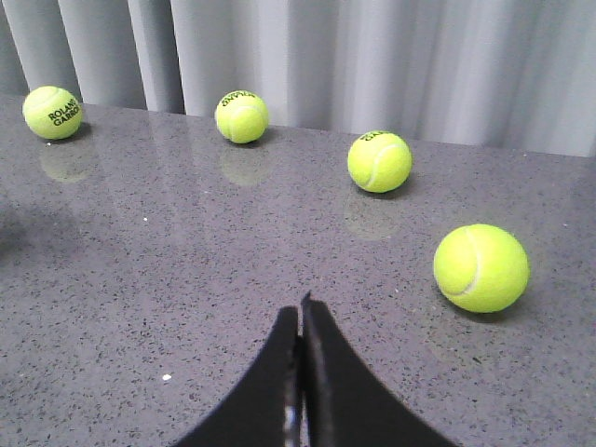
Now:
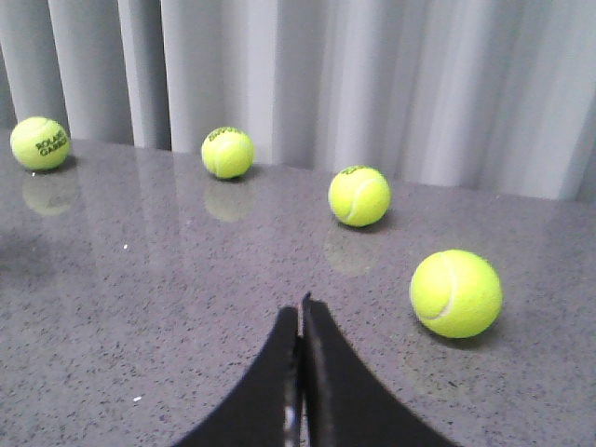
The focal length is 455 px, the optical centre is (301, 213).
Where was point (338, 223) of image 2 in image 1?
[358, 189]
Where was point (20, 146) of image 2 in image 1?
[34, 117]
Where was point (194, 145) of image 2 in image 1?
[207, 108]
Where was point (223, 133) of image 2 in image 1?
[237, 98]
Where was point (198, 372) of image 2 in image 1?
[224, 350]
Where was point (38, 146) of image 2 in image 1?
[51, 116]
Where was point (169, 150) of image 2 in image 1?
[182, 114]
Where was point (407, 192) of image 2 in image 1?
[429, 153]
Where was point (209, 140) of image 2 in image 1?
[222, 104]
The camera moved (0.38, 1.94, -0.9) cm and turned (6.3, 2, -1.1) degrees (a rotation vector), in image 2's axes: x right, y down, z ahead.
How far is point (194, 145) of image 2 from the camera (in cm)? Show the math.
In image 1: (207, 108)
Lens distortion: small
Without the rotation = (207, 108) rotated by (-6.3, -2, 1.1) degrees = (194, 157)
Shift in y = 157 − 145 = 12 px
Pixels from centre = 157 − 213 = -56 px
Depth = (focal length × move down − pixels from centre × move ahead) ÷ shift = (455 × 1.94 − (-56) × (-0.9)) ÷ 12 = (882.7 − 50.4) ÷ 12 = 832.3 ÷ 12 = 69.4 cm
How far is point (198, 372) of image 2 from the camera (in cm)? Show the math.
In image 1: (224, 350)
Lens distortion: small
Without the rotation = (224, 350) rotated by (-6.3, -2, 1.1) degrees = (201, 406)
Shift in y = 406 − 372 = 34 px
Pixels from centre = 406 − 213 = 193 px
Depth = (focal length × move down − pixels from centre × move ahead) ÷ shift = (455 × 1.94 − 193 × (-0.9)) ÷ 34 = (882.7 − (-173.7)) ÷ 34 = 1056.4 ÷ 34 = 31.1 cm
